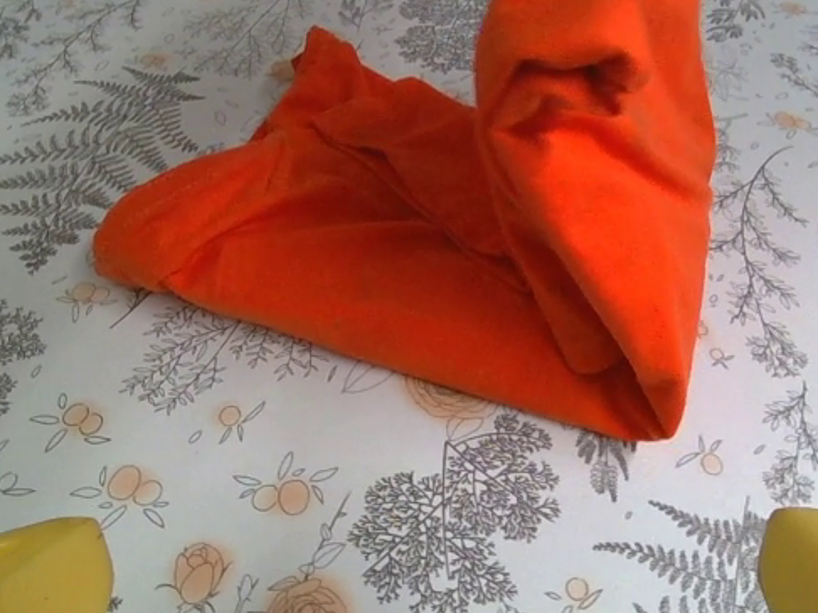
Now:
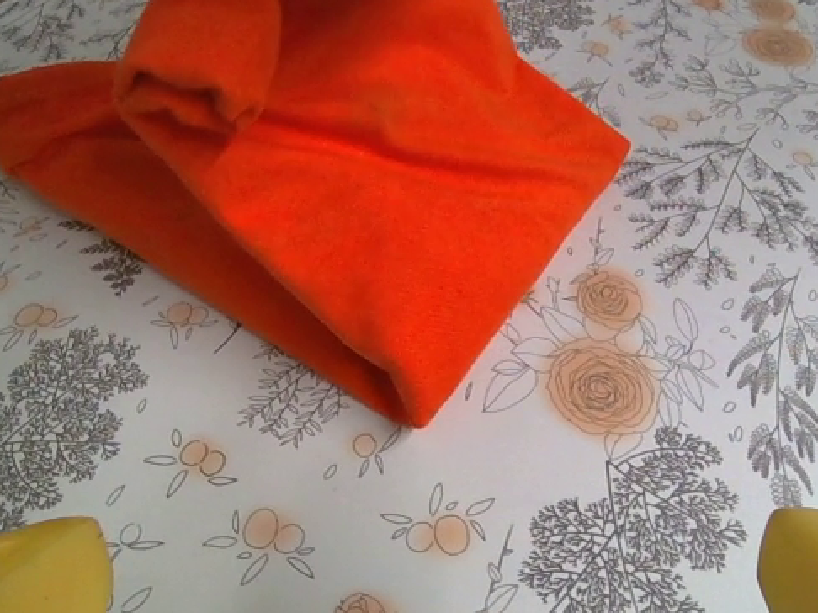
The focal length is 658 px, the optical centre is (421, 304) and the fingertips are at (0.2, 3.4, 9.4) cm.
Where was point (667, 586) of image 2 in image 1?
[479, 552]
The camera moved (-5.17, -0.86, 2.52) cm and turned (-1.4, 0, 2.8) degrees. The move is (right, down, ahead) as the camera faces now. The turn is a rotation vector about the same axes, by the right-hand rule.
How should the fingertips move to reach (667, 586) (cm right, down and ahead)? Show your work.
In image 1: (479, 552)
Lens distortion: small
Corrected for the turn = (479, 552) rotated by (1.4, 0, -2.8) degrees = (490, 531)
Disparity in x = 490 − 667 = -177 px
Pixels from centre = 490 − 421 = 69 px
Depth = (focal length × move right − pixels from centre × move ahead) ÷ disparity = (658 × (-5.17) − 69 × 2.52) ÷ (-177) = (-3401.86 − 173.88) ÷ (-177) = -3575.74 ÷ (-177) = 20.2 cm
Right of the camera ≈ 7.6 cm
Down from the camera ≈ 8.8 cm
From the fingertips = (right, down, depth) − fingertips = (7.6, 8.8, 20.2) − (0.2, 3.4, 9.4) = (7.4, 5.4, 10.8) cm
Between the fingers? no
